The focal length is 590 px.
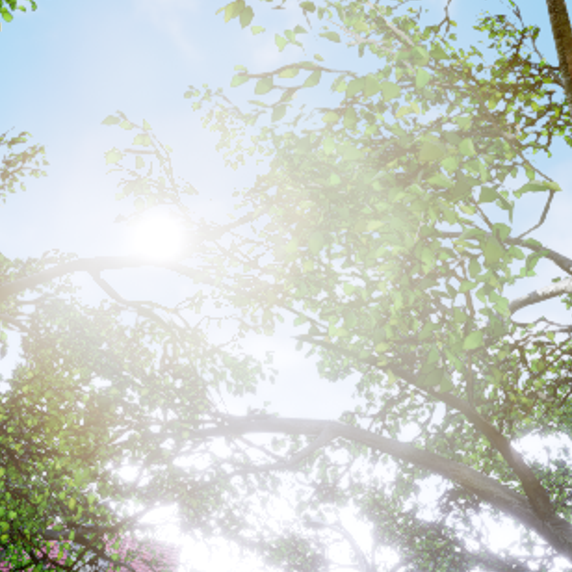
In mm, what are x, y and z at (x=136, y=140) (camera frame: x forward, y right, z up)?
(4218, -1116, 1092)

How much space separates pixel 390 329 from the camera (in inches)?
171

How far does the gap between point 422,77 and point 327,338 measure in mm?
6304

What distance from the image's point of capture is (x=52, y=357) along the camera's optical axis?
12.1 metres

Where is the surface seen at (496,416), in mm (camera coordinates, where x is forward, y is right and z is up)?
(8412, 2725, -1678)

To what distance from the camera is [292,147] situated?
795cm

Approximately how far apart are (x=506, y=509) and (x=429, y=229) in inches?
148

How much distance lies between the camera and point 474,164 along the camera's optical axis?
239cm

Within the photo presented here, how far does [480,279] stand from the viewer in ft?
10.5

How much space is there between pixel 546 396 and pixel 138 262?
5.80 meters

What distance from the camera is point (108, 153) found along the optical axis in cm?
396

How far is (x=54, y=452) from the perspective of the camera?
853 cm

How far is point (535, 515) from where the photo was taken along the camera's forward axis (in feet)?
18.8

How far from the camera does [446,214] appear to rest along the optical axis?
2.79 m

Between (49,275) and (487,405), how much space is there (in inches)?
255

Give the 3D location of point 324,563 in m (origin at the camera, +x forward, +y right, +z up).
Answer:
(43.33, 2.31, -18.96)
